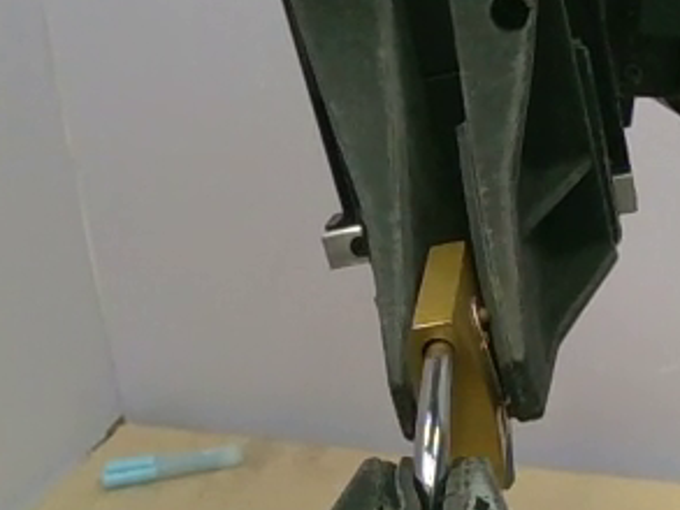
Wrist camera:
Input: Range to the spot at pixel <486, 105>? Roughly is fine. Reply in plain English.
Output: The distance between the lens and the spot at pixel <486, 105> is 19 cm.
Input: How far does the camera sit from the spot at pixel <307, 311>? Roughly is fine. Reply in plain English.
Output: Along the camera's viewing axis, the spot at pixel <307, 311> is 89 cm out.
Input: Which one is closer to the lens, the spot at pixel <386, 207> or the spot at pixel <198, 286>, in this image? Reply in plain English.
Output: Out of the spot at pixel <386, 207> and the spot at pixel <198, 286>, closest to the camera is the spot at pixel <386, 207>.
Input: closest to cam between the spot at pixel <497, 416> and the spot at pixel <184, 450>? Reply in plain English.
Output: Between the spot at pixel <497, 416> and the spot at pixel <184, 450>, the lens is nearest to the spot at pixel <497, 416>.
